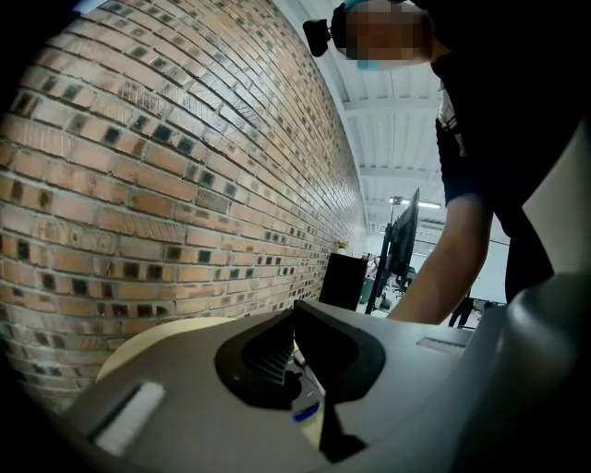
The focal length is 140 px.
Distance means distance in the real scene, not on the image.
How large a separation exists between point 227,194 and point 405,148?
10.110 feet

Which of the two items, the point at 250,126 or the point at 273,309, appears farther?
the point at 273,309

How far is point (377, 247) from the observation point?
14.585 feet

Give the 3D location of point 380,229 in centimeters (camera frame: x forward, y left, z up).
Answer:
(443.5, -297.8, 14.4)

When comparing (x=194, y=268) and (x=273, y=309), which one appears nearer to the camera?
(x=194, y=268)

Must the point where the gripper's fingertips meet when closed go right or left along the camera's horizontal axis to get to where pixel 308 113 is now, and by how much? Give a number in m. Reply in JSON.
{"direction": "right", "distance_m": 0.081}

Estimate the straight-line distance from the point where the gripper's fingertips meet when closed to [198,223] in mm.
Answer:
423

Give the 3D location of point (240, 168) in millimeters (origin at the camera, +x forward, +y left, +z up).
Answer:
(473, 206, 243)

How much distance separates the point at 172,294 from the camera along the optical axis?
12.90 inches

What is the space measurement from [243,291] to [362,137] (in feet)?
9.383

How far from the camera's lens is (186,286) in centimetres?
36.6

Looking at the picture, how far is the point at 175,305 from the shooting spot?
1.107 ft

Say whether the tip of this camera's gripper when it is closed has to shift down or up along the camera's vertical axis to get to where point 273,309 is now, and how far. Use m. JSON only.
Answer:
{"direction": "down", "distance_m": 0.423}

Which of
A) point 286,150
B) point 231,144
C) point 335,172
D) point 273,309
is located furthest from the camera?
point 335,172

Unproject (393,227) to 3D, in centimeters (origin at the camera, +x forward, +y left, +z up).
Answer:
(149.9, -119.8, 7.3)

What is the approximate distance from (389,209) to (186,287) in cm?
503.1

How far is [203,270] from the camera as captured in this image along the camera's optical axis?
0.417 meters

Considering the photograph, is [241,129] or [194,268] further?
[241,129]

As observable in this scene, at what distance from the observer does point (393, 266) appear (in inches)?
49.02

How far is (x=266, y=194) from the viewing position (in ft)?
2.002

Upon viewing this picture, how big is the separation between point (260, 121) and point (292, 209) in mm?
480

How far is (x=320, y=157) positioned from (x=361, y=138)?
182.2 cm

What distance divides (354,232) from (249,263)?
2810mm

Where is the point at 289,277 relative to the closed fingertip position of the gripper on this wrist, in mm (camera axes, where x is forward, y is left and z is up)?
(806, 50, -244)

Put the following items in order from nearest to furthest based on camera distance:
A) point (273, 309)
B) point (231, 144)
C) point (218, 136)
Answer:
point (218, 136)
point (231, 144)
point (273, 309)

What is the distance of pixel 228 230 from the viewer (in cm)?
48.0

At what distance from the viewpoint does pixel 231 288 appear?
52.4 centimetres
